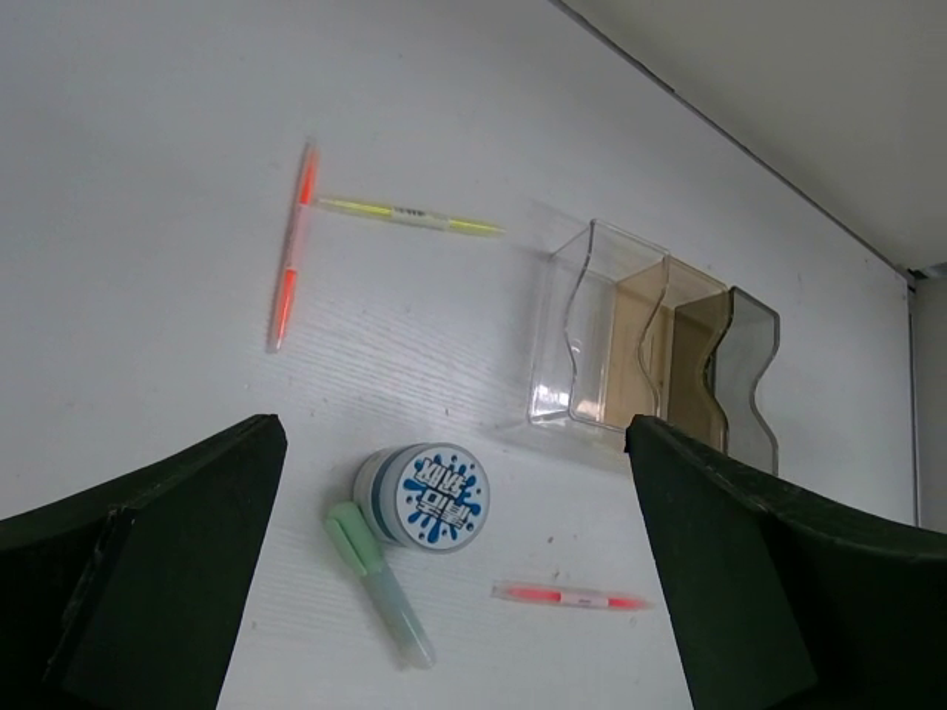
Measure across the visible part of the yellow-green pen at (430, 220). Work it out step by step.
Physical size ≈ 15.0 cm
Edge pixels: (316, 201), (502, 232)
Size in the image = sqrt((502 - 316)^2 + (232 - 201)^2) = 189 px
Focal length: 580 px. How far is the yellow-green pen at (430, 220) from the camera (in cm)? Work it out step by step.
Depth = focal length * physical size / size in the image = 580 * 15.0 / 189 = 46.0 cm
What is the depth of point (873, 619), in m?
0.06
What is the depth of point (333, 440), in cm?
37.8
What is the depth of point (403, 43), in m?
0.46
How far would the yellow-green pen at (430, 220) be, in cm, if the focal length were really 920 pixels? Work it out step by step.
Depth = focal length * physical size / size in the image = 920 * 15.0 / 189 = 73.0 cm
